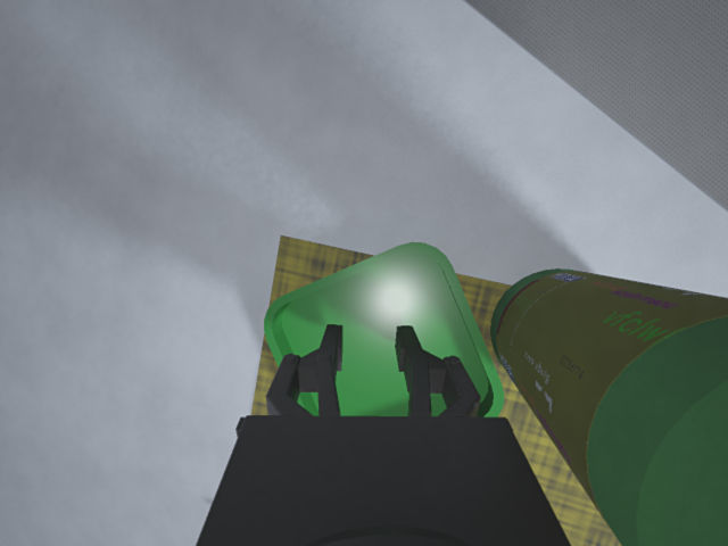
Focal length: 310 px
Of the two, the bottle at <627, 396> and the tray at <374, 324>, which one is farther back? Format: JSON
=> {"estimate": "tray"}
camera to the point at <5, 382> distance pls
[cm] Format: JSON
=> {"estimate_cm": 24.0}
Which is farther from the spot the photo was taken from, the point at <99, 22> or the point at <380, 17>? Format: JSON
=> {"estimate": "point at <99, 22>"}
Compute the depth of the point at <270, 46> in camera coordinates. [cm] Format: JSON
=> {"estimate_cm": 17.7}
